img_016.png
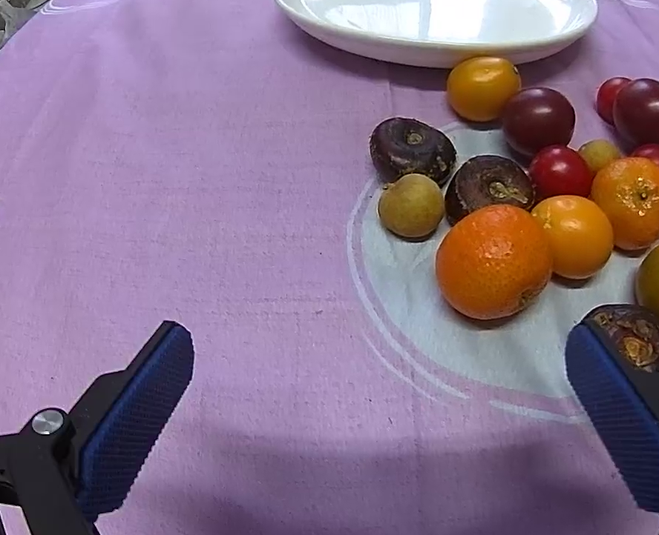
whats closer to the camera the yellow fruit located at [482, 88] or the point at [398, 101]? the yellow fruit located at [482, 88]
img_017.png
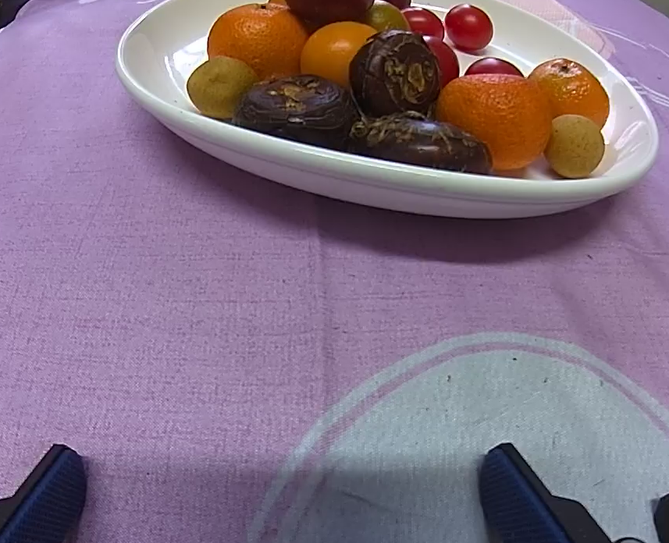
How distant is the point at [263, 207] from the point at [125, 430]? 8.7 cm
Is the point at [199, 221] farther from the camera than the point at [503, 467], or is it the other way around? the point at [199, 221]
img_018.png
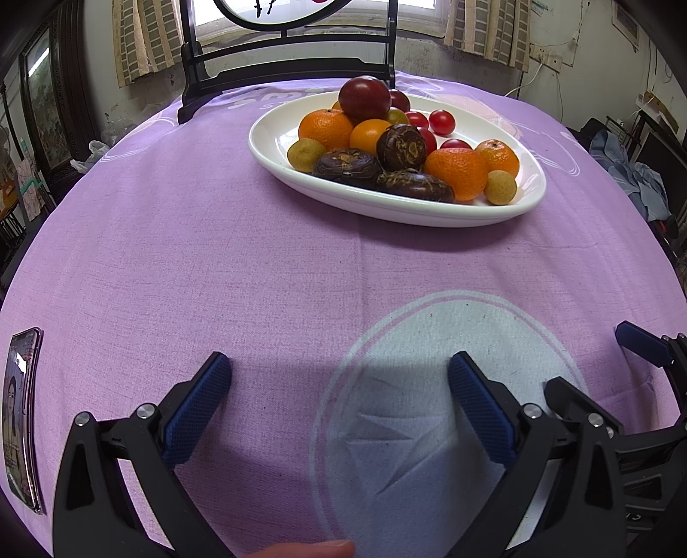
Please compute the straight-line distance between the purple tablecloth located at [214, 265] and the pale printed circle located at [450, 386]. 14.0 cm
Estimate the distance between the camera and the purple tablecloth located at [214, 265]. 14.2 cm
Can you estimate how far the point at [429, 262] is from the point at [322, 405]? 9.6 cm
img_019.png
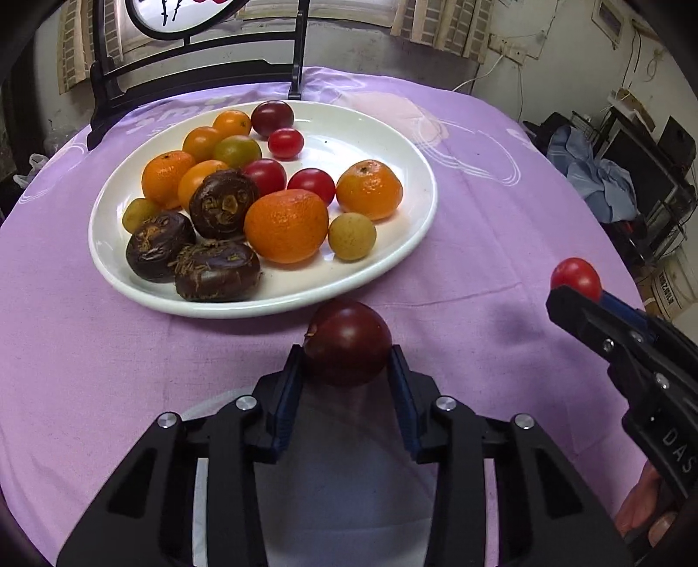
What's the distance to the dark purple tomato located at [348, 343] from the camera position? 10.4 cm
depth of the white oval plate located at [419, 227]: 13.7 cm
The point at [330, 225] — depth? 13.9 cm
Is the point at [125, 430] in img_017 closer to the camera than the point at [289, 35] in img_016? yes
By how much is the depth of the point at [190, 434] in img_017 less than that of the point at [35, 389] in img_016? 6.6 cm
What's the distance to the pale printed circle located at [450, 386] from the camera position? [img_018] 10.5 cm
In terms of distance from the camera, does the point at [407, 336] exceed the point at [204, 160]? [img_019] no
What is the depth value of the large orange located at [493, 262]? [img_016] 15.0 cm
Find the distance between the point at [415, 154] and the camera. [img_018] 15.5 cm
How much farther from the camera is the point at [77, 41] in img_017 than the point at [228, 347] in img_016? 7.4 cm
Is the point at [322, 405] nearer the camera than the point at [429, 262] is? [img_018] yes
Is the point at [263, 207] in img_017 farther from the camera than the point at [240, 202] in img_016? no
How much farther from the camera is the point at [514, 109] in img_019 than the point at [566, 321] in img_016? 65.8 cm
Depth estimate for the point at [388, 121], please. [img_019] 28.2 cm
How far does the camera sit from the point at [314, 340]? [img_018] 11.9 cm
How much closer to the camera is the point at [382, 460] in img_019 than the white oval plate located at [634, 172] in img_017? 3.5 cm
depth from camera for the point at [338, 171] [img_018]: 14.0 cm
